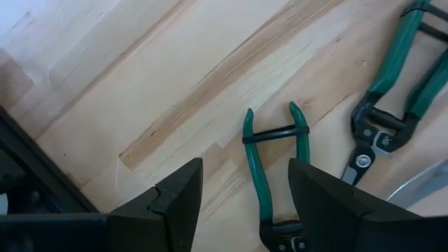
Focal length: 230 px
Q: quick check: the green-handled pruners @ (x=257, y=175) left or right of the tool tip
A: From what I can see, right.
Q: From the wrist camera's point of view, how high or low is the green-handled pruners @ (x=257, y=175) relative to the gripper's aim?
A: 3.6 cm down relative to the gripper axis.
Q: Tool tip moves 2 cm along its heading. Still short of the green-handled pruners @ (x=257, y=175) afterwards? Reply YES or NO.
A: YES
